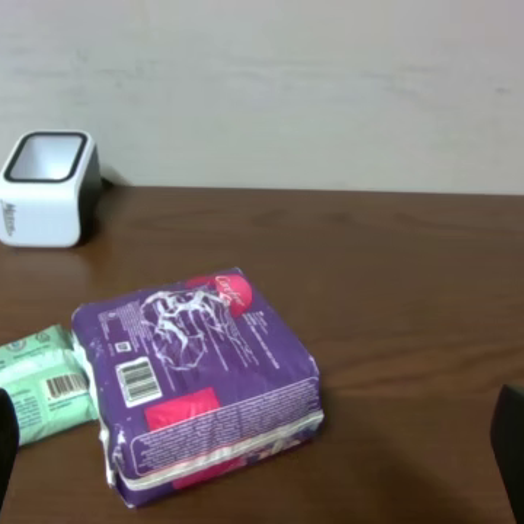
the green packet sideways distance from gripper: left 13 centimetres
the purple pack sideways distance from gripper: left 2 centimetres
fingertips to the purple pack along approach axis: 12 centimetres
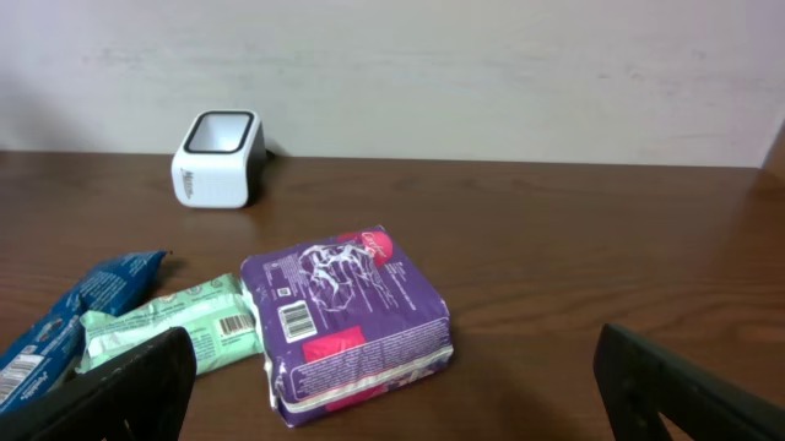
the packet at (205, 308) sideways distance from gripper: left 14 centimetres
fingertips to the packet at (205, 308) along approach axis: 16 centimetres
